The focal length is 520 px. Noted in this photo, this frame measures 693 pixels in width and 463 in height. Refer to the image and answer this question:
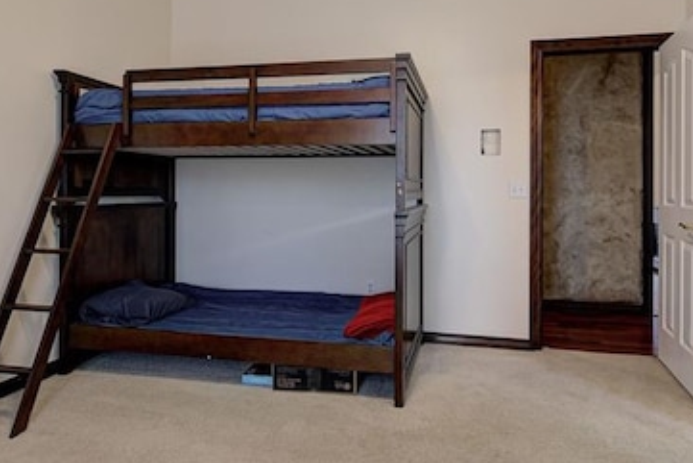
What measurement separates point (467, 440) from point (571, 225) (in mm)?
3354

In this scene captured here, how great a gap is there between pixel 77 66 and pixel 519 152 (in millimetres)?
2876

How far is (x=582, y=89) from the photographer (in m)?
4.84

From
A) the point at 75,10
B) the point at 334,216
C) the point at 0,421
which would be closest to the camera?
the point at 0,421

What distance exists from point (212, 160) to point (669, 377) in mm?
3390

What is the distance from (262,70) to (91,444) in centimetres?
186

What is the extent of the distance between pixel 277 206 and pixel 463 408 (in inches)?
81.7

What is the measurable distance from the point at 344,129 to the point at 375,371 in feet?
3.99

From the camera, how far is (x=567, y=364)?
3222 mm

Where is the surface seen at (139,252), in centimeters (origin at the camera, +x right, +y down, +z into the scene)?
(-144, 13, 368)

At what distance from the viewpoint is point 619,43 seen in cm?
323

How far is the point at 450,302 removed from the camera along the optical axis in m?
3.66

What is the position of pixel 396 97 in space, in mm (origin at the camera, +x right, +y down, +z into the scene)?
(249, -662, 2468)

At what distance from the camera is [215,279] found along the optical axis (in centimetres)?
413

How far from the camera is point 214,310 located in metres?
3.35

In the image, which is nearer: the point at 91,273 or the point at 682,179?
the point at 682,179

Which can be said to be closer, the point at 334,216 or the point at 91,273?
the point at 91,273

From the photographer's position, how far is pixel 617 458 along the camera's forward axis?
2.08 metres

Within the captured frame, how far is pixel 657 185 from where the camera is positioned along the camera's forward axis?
10.4 feet

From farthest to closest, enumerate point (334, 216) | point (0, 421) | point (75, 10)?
point (334, 216), point (75, 10), point (0, 421)

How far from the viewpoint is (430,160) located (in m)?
3.61

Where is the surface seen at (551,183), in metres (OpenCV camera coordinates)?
(2.05, -0.49, 5.01)

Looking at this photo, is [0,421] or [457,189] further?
[457,189]
